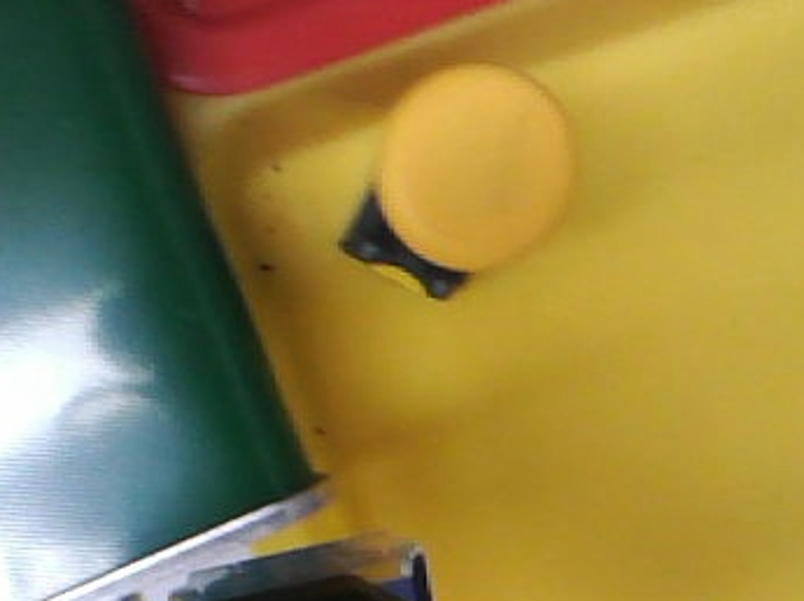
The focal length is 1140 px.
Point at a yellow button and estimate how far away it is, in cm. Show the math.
Pixel: (476, 152)
Endpoints: (460, 268), (494, 66)
Span in the image = √((494 - 460)² + (268 - 66)²) = 205 px
Physical span ≈ 3.8 cm
Distance from the camera = focal length × physical span / span in the image = 1140 × 3.8 / 205 = 21.1 cm
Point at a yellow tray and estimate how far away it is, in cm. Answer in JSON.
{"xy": [746, 448], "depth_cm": 30.1}
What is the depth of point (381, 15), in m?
0.255
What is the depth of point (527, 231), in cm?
21.8
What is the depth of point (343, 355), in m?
0.289
